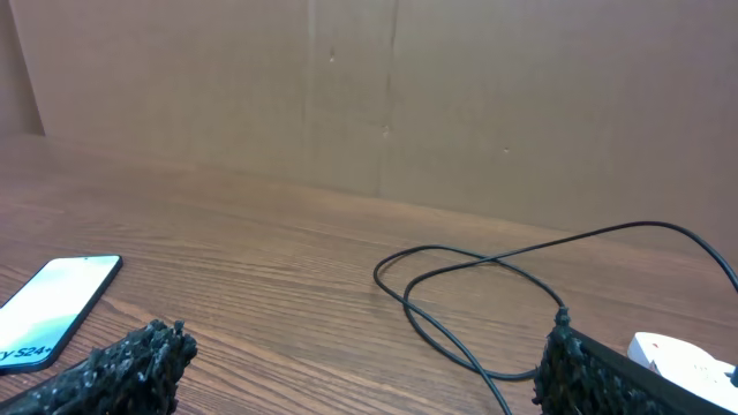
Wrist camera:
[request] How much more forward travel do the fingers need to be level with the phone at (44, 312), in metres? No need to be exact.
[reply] 0.20 metres
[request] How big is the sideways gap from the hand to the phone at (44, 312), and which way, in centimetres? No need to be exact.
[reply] left 30 centimetres
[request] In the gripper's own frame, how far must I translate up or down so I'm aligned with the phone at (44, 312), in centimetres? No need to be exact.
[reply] down 16 centimetres
